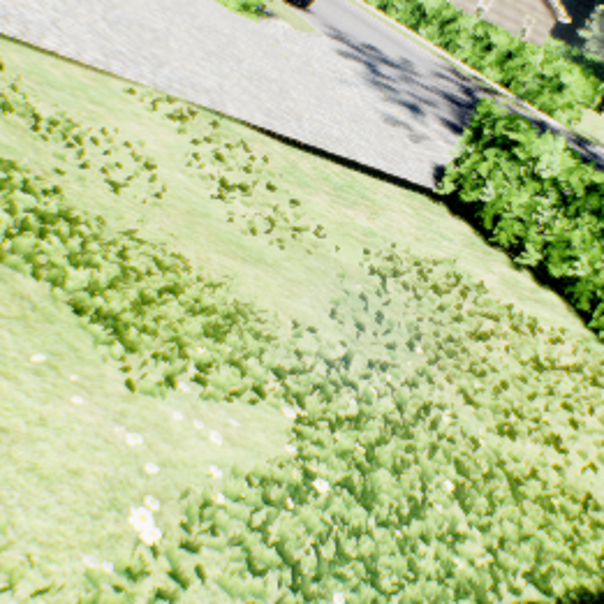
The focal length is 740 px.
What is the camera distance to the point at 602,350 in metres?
9.47

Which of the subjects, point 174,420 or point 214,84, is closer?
point 174,420

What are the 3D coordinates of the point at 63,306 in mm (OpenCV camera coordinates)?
(-1337, -12, 4418)

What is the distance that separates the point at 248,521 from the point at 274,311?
7.51 ft

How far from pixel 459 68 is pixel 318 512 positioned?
30593mm

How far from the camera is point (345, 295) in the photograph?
266 inches

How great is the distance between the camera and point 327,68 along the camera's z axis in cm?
1800

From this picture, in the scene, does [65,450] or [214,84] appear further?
[214,84]

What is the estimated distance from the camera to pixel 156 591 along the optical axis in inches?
122

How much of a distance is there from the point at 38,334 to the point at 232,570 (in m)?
1.65

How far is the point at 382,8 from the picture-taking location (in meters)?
40.0

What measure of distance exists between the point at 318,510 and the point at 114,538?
1.20m

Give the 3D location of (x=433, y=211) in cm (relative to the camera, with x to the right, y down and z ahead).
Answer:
(216, -151, 1175)

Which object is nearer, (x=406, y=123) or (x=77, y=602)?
(x=77, y=602)

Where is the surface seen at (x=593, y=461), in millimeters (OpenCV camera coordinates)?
(2677, 1408, 6829)

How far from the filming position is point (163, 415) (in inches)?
161

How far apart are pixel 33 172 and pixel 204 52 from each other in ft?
25.5

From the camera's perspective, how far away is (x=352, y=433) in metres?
4.87

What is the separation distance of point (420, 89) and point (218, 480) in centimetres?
1973

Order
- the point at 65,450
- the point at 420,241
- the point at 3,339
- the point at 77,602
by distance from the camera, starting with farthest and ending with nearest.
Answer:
the point at 420,241
the point at 3,339
the point at 65,450
the point at 77,602

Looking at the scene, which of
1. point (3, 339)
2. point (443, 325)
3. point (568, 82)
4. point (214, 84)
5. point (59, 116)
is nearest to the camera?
point (3, 339)

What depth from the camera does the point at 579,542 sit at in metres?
5.44

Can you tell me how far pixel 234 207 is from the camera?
7.33 meters
